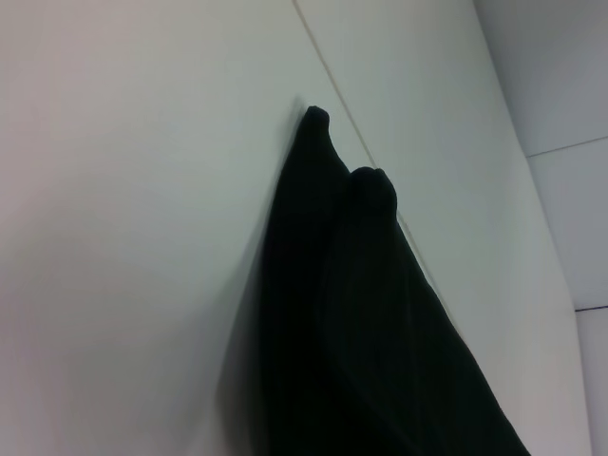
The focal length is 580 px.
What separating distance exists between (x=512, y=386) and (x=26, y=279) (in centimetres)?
50.8

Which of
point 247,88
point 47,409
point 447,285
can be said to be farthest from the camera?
point 447,285

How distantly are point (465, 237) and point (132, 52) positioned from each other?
389mm

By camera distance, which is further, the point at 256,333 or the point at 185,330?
the point at 256,333

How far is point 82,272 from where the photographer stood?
151 millimetres

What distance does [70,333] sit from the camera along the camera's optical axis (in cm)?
14.5

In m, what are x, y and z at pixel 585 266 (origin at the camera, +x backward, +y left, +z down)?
(-1.082, -0.533, 0.064)

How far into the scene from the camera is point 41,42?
0.155 meters

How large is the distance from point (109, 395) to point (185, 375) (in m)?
0.030

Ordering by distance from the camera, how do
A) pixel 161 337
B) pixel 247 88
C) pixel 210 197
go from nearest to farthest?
pixel 161 337 → pixel 210 197 → pixel 247 88

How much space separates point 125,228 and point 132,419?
53 mm

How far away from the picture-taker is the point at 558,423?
0.729 m

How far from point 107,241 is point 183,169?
45 millimetres

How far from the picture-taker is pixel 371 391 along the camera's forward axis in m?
0.270

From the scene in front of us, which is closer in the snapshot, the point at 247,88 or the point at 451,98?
the point at 247,88

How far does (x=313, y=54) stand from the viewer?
1.017 feet

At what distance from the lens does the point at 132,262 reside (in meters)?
0.167

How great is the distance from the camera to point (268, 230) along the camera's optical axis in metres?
0.232

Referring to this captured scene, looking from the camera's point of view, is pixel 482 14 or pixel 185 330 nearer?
pixel 185 330

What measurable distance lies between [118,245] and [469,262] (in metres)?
0.396

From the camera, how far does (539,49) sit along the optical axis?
0.846m

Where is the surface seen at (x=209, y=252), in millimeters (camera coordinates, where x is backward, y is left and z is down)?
(-199, 30, 7)

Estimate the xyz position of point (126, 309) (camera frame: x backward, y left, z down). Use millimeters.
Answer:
(-162, 48, 22)
